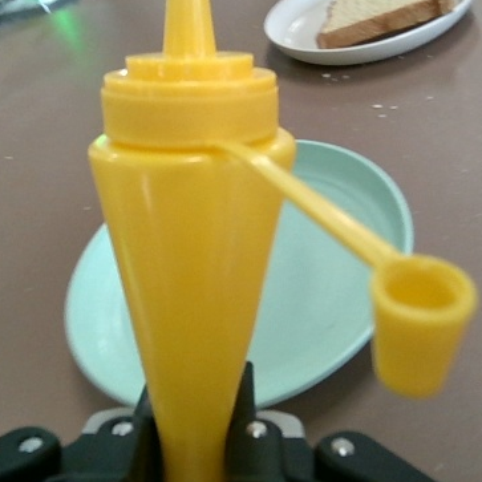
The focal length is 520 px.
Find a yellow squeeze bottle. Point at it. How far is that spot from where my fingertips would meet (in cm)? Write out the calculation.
Where the fingertips would meet: at (205, 392), depth: about 16.4 cm
Yellow squeeze bottle: at (190, 217), depth: about 9.8 cm
Ahead = object depth - fingertip depth = 9.8 - 16.4 = -6.6 cm
Right of the fingertips: about 0.2 cm
Down from the fingertips: about -5.8 cm
Distance = sqrt(ahead^2 + right^2 + down^2) = sqrt((-6.6)^2 + 0.2^2 + (-5.8)^2) = 8.8 cm
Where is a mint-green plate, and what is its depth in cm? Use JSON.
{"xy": [314, 319], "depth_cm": 26.4}
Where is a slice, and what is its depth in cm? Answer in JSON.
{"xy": [393, 0], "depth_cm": 45.3}
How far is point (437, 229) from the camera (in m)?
0.291
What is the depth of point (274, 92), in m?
0.101
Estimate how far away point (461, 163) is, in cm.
32.4
